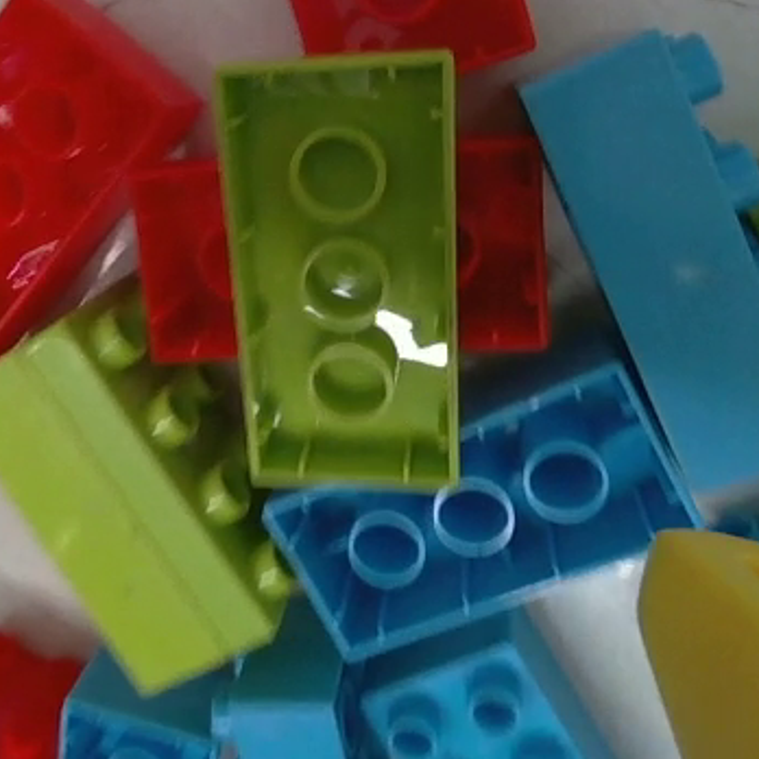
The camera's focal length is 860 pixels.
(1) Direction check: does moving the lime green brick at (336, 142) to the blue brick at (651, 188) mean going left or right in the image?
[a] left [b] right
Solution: [b]
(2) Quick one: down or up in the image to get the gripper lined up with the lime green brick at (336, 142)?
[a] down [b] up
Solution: [b]
